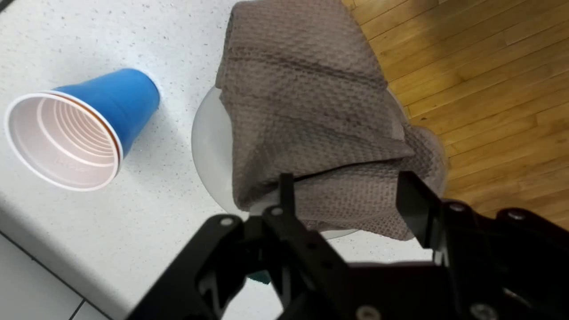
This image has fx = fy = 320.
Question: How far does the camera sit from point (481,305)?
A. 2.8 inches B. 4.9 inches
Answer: A

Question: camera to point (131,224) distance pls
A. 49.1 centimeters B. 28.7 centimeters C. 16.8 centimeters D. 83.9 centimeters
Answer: A

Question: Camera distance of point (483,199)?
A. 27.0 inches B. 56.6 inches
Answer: B

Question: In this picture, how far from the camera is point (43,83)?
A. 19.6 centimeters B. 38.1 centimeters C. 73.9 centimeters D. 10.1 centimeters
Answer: B

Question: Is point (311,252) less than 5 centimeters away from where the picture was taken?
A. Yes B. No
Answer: B

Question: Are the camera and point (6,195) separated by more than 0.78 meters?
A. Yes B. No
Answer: B

